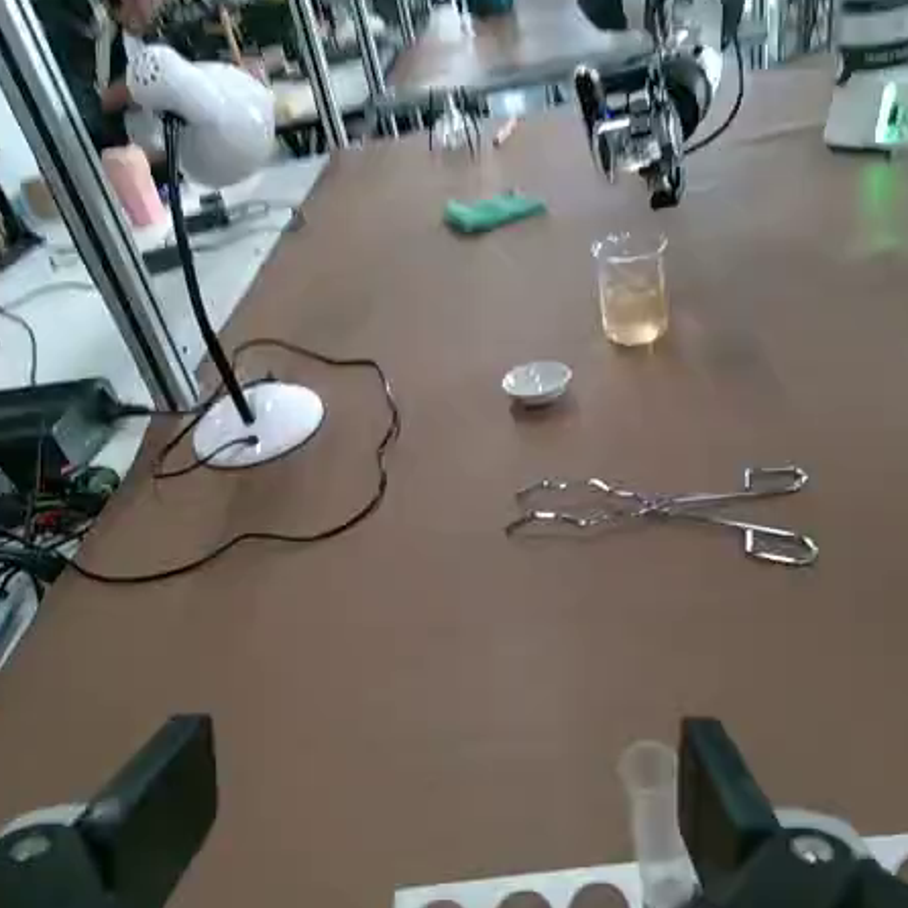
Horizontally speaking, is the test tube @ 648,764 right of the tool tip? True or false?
True.
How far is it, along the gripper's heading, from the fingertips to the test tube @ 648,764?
Close to 10.6 inches.
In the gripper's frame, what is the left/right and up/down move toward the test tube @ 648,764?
You'd move 3.5 inches to the right and 5.8 inches down.
